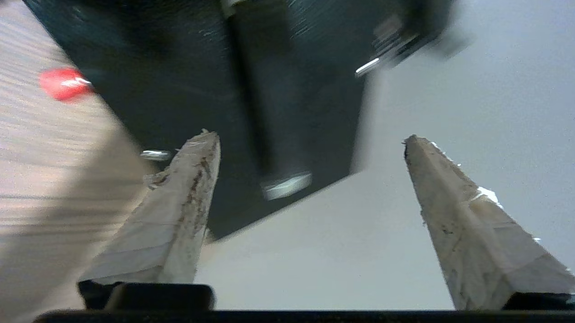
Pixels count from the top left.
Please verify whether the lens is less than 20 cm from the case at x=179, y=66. yes
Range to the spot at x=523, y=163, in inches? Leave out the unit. 11.3
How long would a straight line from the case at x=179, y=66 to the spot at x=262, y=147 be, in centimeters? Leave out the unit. 8.2
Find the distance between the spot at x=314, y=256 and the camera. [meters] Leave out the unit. 0.420
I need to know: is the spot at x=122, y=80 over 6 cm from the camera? yes
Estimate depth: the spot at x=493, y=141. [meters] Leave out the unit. 0.306
